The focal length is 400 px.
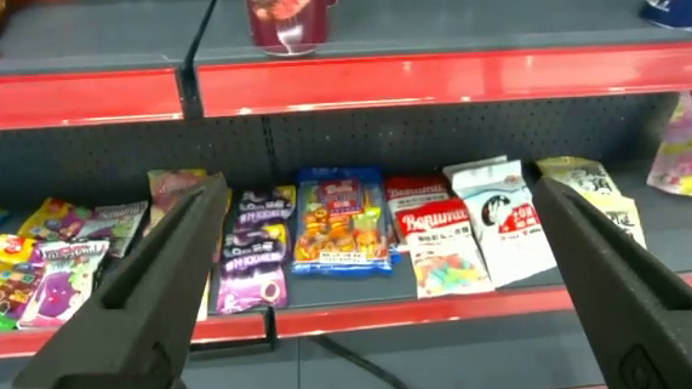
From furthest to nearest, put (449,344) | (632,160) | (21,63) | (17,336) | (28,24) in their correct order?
(449,344), (632,160), (17,336), (28,24), (21,63)

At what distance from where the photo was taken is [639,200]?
783 mm

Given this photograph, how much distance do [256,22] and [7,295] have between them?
64.4 centimetres

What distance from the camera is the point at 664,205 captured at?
774 mm

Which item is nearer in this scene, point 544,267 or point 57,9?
point 57,9

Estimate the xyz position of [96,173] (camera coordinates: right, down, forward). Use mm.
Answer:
(-490, -40, 794)

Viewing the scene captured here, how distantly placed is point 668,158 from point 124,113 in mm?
920

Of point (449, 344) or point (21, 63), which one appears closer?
point (21, 63)

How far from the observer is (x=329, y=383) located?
92.6 cm

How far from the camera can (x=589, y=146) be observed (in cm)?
83.1

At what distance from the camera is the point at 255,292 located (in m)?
0.633

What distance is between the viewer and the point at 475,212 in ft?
2.294

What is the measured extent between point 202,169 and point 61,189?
0.965 feet

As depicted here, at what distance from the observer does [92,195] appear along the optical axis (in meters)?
0.821

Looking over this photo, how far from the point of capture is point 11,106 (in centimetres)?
32.9

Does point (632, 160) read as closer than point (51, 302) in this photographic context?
No

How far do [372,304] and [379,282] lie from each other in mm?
39

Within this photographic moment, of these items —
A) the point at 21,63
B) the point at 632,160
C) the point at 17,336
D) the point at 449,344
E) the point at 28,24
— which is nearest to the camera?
the point at 21,63

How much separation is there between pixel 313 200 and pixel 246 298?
0.690ft

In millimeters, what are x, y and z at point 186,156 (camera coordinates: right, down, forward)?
(-307, -71, 777)

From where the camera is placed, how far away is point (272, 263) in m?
0.668

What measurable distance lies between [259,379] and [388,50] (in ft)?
2.810

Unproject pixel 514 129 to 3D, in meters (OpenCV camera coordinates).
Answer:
(0.333, -0.128, 0.787)
